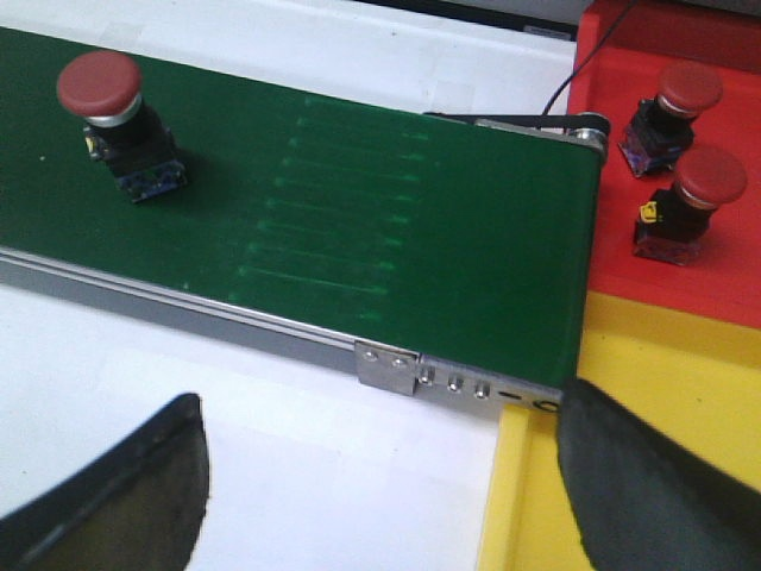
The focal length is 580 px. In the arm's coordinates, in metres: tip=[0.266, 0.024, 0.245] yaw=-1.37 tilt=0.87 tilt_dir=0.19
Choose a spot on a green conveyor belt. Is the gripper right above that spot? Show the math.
Green conveyor belt: pixel (429, 234)
Where the gripper would land: (387, 541)
Offset right in the picture ≈ 0.026 m
Offset up in the picture ≈ 0.148 m
Picture right, in the arm's axes = (cos(yaw), sin(yaw)) = (cos(-1.37), sin(-1.37)) = (0.199, -0.980)
Picture up, in the arm's axes = (-sin(yaw), cos(yaw)) = (0.980, 0.199)
Move = offset right · picture right + offset up · picture up = 0.026 · (0.199, -0.980) + 0.148 · (0.980, 0.199) = (0.150, 0.004) m
New position = tip + move = (0.266, 0.024) + (0.150, 0.004) = (0.416, 0.028) m
Distance to move = √(0.150² + 0.004²) = 0.150 m
Lined up (within 0.02 m)? 0.150 ≥ 0.02, so no
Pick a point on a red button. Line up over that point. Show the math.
Red button: pixel (99, 83)
Where the gripper would land: (387, 541)
Offset right in the picture ≈ -0.134 m
Offset up in the picture ≈ 0.190 m
Picture right, in the arm's axes = (cos(yaw), sin(yaw)) = (cos(-1.37), sin(-1.37)) = (0.199, -0.980)
Picture up, in the arm's axes = (-sin(yaw), cos(yaw)) = (0.980, 0.199)
Move = offset right · picture right + offset up · picture up = -0.134 · (0.199, -0.980) + 0.190 · (0.980, 0.199) = (0.160, 0.169) m
New position = tip + move = (0.266, 0.024) + (0.160, 0.169) = (0.426, 0.193) m
Distance to move = √(0.160² + 0.169²) = 0.233 m
Already lined up (within 0.02 m)? 0.233 ≥ 0.02, so no
